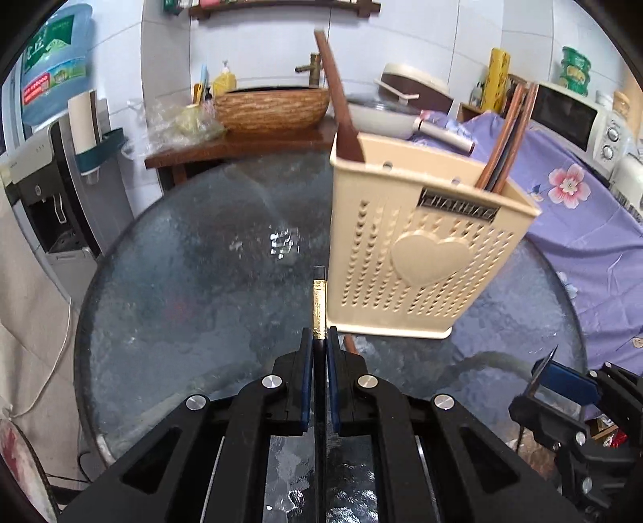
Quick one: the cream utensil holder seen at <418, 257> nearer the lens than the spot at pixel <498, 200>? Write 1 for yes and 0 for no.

0

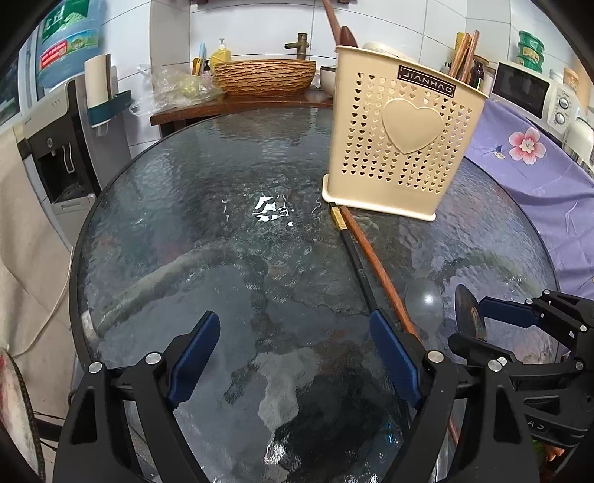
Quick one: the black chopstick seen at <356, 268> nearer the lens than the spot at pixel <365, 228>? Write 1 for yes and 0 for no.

1

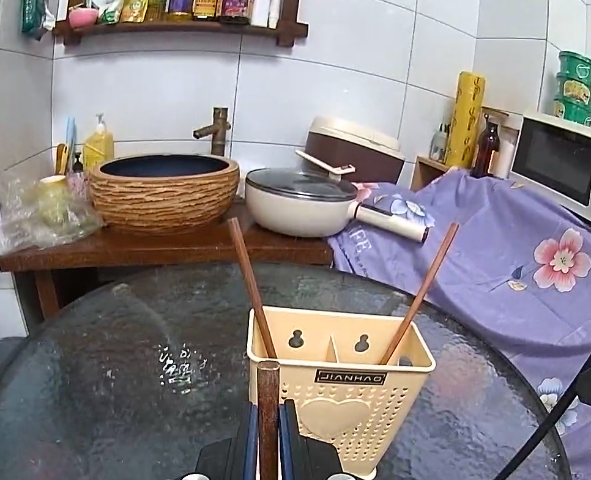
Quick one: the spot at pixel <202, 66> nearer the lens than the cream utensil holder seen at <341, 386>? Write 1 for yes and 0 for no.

0

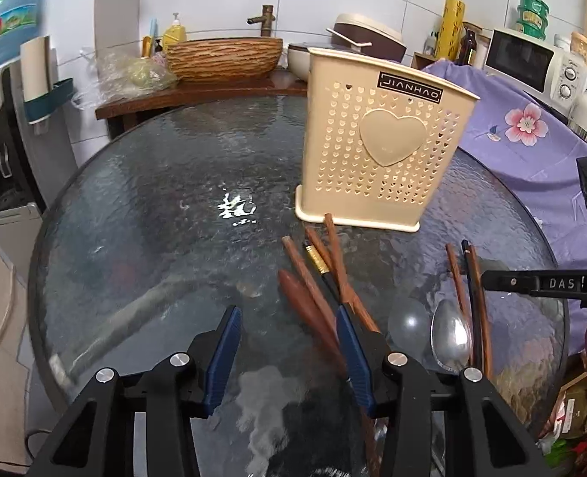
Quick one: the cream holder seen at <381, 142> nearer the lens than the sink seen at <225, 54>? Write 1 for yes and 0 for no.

1

